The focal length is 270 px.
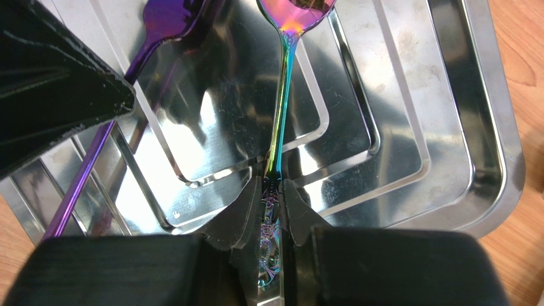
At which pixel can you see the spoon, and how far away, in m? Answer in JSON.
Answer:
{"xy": [284, 83], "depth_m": 0.138}

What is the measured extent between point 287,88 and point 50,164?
13.6 cm

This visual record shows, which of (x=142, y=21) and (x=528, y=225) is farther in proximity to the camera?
(x=528, y=225)

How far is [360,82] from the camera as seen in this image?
14.3 cm

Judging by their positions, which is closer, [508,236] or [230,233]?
[230,233]

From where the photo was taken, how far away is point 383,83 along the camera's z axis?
5.64 inches

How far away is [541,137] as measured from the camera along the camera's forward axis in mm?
151

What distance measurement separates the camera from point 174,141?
0.15 m

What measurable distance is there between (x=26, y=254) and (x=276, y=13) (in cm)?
19.7

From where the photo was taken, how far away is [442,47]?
5.50 inches

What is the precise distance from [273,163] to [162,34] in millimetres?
79

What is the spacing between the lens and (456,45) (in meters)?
0.14

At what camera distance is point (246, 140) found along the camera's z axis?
5.85 inches

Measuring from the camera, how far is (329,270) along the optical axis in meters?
0.03

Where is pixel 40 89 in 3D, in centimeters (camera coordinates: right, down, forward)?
(-6.9, -1.9, 8.2)

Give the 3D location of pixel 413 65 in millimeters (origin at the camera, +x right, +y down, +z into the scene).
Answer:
(76, -45, 142)

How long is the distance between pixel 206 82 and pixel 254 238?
3.74 inches
